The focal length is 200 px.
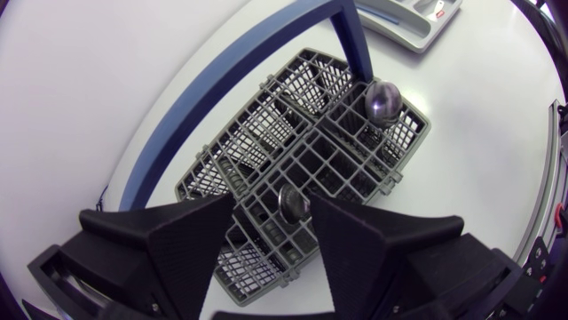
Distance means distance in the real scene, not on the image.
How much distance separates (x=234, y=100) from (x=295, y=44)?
0.17 meters

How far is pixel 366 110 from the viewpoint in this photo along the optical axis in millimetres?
138

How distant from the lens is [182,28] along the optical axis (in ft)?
1.60

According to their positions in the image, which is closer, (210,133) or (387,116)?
(387,116)

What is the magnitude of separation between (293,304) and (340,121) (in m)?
0.25

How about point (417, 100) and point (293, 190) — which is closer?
point (293, 190)

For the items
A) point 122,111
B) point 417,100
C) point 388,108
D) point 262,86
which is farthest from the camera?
point 122,111

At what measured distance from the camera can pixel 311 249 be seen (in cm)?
12.8

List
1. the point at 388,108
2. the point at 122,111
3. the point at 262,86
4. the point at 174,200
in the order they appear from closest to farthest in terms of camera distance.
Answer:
1. the point at 388,108
2. the point at 262,86
3. the point at 174,200
4. the point at 122,111

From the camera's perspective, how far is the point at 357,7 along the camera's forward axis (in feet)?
1.13

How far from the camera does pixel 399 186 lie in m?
0.21

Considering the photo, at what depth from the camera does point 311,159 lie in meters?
0.16

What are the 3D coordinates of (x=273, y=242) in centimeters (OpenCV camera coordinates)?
(-0.1, 7.4, 14.2)

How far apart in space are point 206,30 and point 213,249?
651 millimetres

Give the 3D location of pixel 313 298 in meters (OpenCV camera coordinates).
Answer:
(0.050, 0.202, 0.206)

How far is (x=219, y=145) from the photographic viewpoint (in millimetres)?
199

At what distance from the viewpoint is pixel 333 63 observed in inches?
6.87

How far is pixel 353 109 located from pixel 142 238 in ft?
0.51

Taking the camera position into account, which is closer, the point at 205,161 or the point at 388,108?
the point at 388,108

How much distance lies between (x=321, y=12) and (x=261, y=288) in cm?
18.5

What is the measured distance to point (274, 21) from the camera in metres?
0.08

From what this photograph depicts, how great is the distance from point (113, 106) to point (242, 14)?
0.49m

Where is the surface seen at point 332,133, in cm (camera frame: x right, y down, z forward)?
(4.5, -0.9, 15.4)
